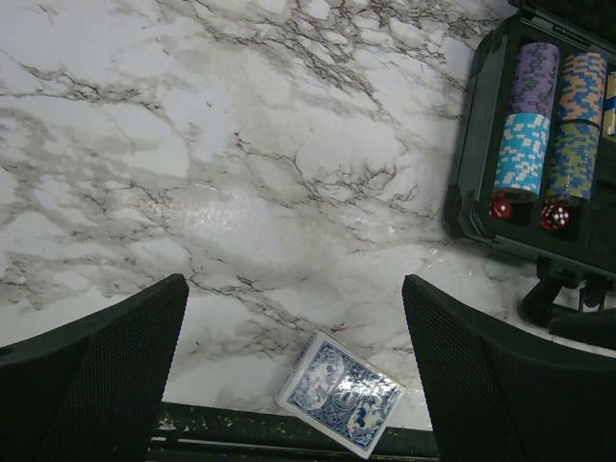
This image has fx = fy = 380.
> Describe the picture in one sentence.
A blue-backed deck of cards lies near the edge of a marble-patterned surface between two dark gripper fingers, with an open case of poker chips and red dice at the upper right.
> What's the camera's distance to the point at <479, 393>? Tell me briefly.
Approximately 82mm.
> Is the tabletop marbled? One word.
Yes
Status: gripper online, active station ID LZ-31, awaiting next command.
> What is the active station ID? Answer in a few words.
LZ-31
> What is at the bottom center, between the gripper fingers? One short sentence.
It is a deck of playing cards with a blue and white back.
